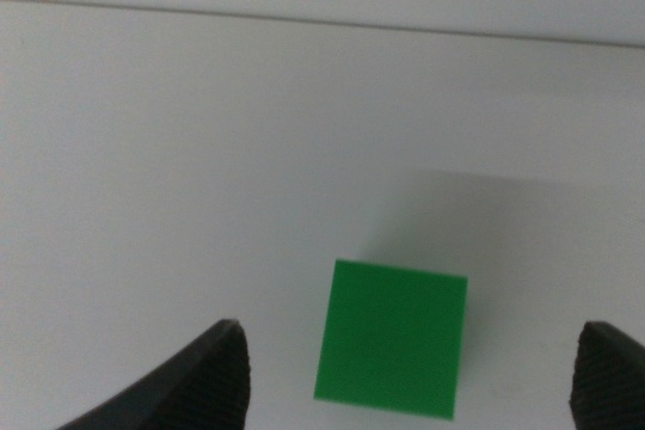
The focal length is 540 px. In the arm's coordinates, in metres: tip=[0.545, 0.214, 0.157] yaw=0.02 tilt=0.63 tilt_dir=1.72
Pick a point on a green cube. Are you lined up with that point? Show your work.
Green cube: at (389, 338)
Going straight down, the gripper lands at: (421, 360)
Offset right in the image ≈ -0.012 m
Offset up in the image ≈ 0.008 m
Image right, in the arm's axes = (cos(yaw), sin(yaw)) = (cos(0.02), sin(0.02)) = (1.000, 0.020)
Image up, in the arm's axes = (-sin(yaw), cos(yaw)) = (-0.020, 1.000)
Move = offset right × image right + offset up × image up = -0.012 × (1.000, 0.020) + 0.008 × (-0.020, 1.000) = (-0.012, 0.008) m
New position = tip + move = (0.545, 0.214) + (-0.012, 0.008) = (0.533, 0.222) m
Length of the move = √((-0.012)² + 0.008²) = 0.014 m
Lined up (within 0.02 m)? 0.014 < 0.02, so yes
